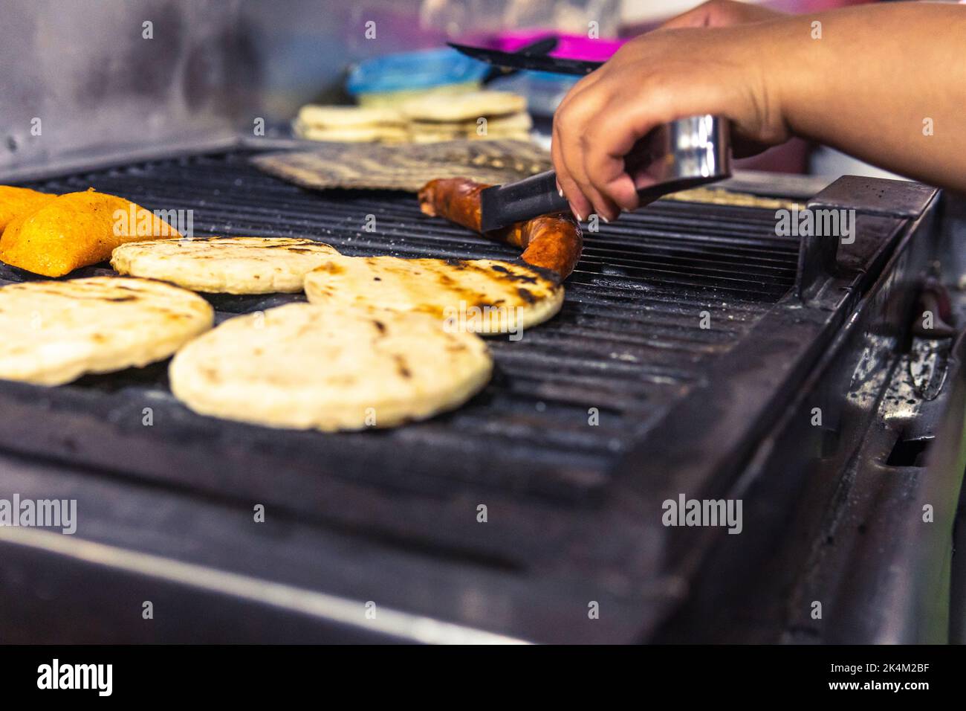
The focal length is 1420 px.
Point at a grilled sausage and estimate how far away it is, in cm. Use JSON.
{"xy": [527, 236], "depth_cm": 78.7}
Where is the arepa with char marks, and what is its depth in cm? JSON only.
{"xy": [441, 290], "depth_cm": 66.8}
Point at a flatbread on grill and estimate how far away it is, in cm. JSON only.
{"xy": [328, 367], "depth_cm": 55.8}
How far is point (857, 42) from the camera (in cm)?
62.3
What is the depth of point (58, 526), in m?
0.540
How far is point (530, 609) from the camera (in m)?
0.481
